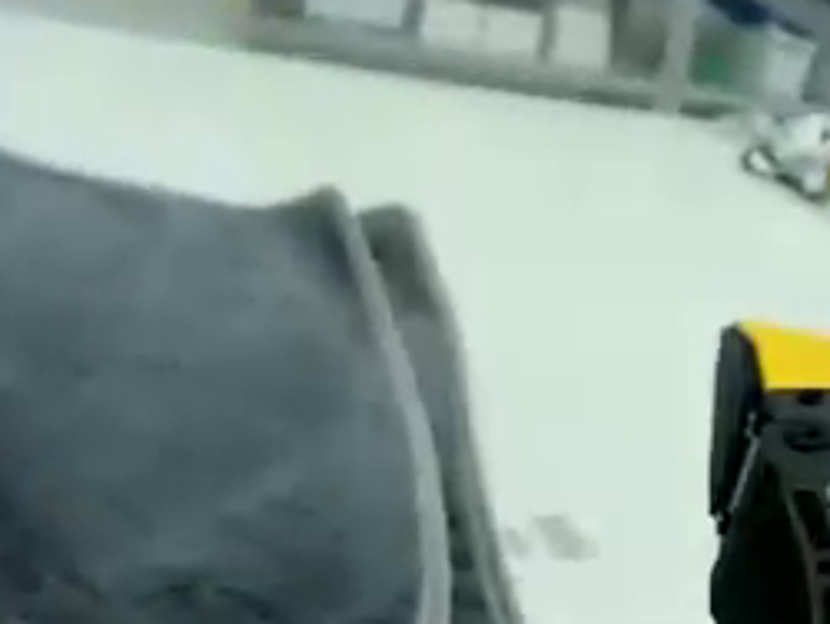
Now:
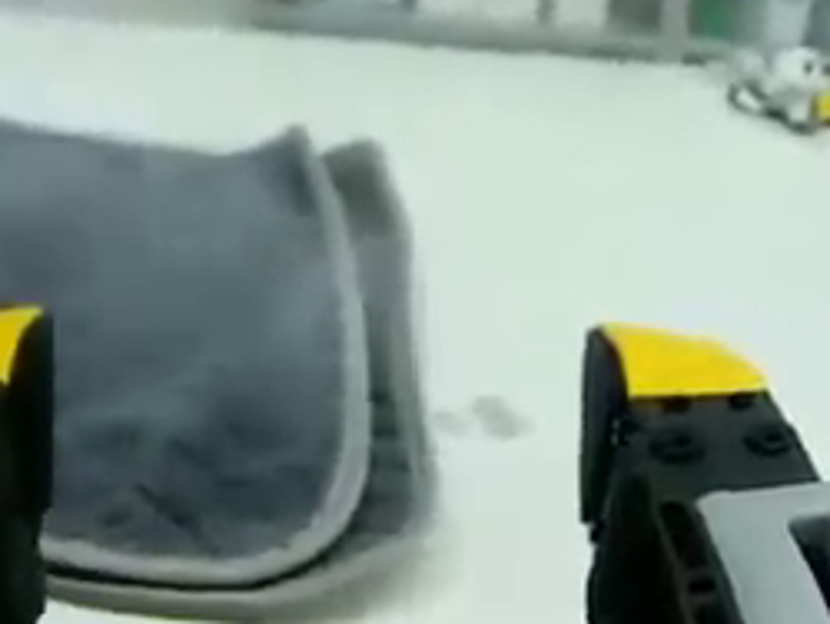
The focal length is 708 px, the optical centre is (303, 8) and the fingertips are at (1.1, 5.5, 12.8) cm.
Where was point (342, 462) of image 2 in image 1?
[423, 609]
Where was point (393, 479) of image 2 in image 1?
[473, 621]
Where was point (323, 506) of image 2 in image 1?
out of view
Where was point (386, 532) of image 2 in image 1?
out of view
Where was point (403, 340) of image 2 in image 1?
[466, 450]
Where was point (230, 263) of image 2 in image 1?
[269, 348]
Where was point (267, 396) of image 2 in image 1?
[333, 526]
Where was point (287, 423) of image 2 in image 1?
[359, 563]
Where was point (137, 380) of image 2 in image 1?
[183, 504]
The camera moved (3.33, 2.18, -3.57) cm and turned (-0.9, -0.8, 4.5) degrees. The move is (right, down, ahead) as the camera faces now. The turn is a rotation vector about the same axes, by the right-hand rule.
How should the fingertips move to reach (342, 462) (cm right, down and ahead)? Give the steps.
In image 1: (423, 609)
Lens distortion: too large to triangulate
Estimated depth ~ 16.5 cm
Right of the camera ~ 1.1 cm
Down from the camera ~ 12.4 cm
From the fingertips = (right, down, depth) - fingertips = (1.1, 12.4, 16.5) - (1.1, 5.5, 12.8) = (0.0, 6.9, 3.7) cm
Between the fingers? no
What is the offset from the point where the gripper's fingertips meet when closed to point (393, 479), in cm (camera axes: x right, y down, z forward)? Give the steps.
In image 1: (473, 621)
Lens distortion: too large to triangulate
Estimated depth ~ 16.4 cm
Right of the camera ~ 2.5 cm
Down from the camera ~ 13.1 cm
From the fingertips = (right, down, depth) - fingertips = (2.5, 13.1, 16.4) - (1.1, 5.5, 12.8) = (1.4, 7.6, 3.6) cm
Between the fingers? no
